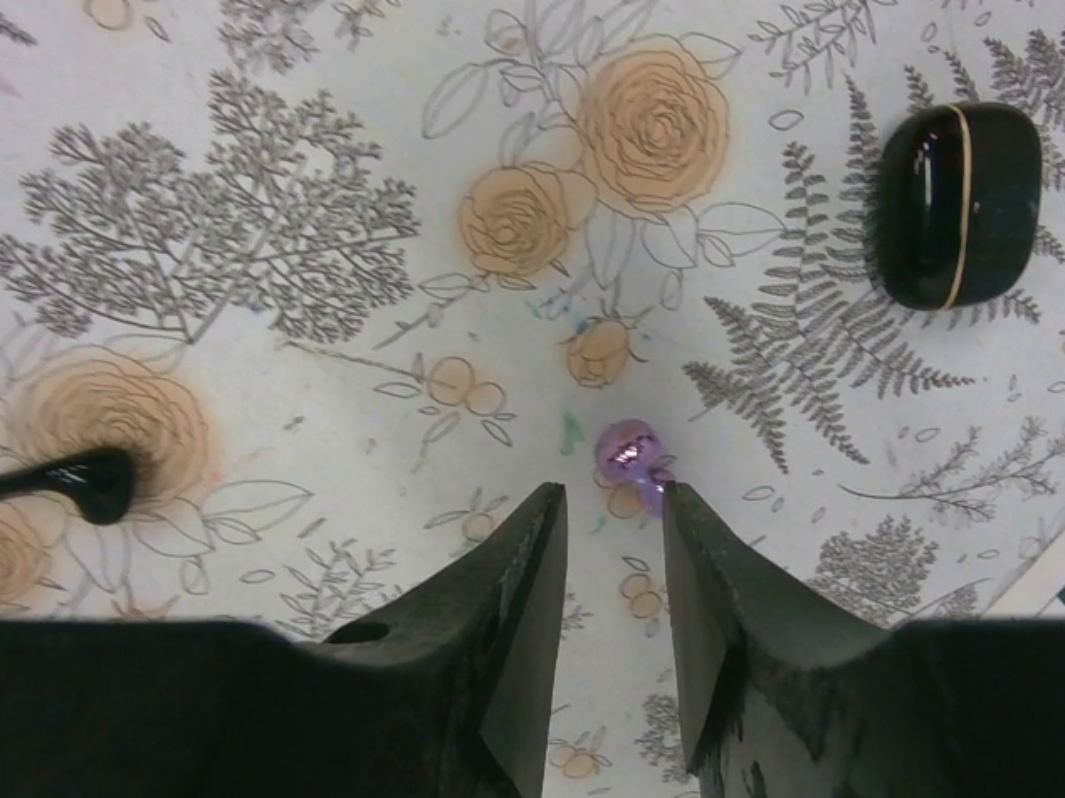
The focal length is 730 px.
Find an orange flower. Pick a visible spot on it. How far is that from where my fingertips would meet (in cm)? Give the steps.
Where the fingertips would meet: pixel (612, 501), depth ≈ 14.9 cm
Orange flower: pixel (652, 116), depth ≈ 17.8 cm
Forward = object depth - fingertip depth = 17.8 - 14.9 = 2.9 cm
Right of the fingertips ≈ 1.0 cm
Down from the fingertips ≈ -9.1 cm
Distance = √(forward² + right² + down²) = √(2.9² + 1.0² + (-9.1)²) = 9.6 cm
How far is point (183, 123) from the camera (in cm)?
15.2
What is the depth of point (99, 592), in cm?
17.7
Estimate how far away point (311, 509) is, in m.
0.185
